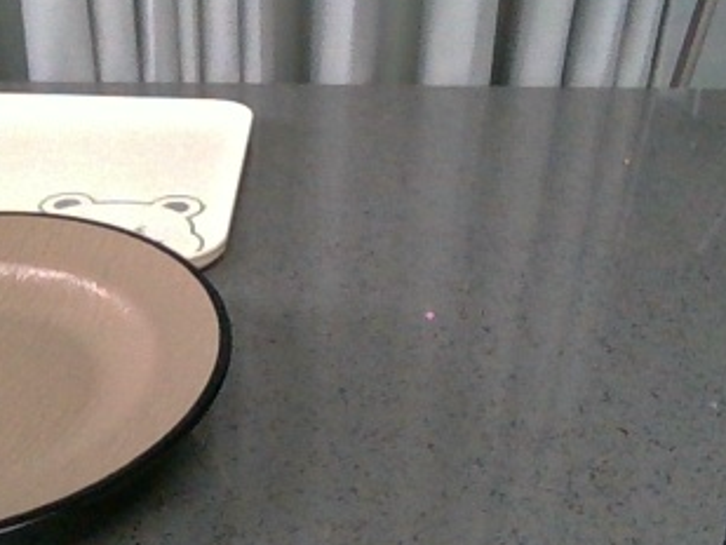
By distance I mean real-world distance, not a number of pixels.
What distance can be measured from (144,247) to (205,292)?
50 mm

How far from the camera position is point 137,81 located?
2.594 feet

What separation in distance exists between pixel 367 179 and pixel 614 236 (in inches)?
6.30

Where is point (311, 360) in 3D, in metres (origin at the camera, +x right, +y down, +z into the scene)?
(-0.024, 0.040, 0.425)

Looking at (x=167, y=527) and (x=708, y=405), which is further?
(x=708, y=405)

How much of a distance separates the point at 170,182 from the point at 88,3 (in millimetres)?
253

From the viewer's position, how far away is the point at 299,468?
35.6cm

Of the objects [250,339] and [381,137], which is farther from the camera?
[381,137]

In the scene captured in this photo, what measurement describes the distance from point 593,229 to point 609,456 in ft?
0.737

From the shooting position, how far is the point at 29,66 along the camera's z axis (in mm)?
783

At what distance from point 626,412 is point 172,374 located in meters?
0.193

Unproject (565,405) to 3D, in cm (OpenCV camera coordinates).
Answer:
(8.5, 5.7, 40.9)

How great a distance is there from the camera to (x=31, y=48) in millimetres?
771

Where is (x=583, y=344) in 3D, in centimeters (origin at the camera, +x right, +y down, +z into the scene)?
(10.3, 3.4, 45.5)

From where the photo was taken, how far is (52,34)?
2.496 feet

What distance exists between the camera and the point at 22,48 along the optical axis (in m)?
0.787

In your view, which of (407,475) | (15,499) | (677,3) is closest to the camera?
(15,499)

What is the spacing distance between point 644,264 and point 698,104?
1.082 feet

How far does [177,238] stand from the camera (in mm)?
522

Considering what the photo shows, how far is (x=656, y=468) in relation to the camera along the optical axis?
37.5 cm

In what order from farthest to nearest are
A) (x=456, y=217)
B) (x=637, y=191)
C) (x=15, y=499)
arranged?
1. (x=637, y=191)
2. (x=456, y=217)
3. (x=15, y=499)

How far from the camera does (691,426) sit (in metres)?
0.402
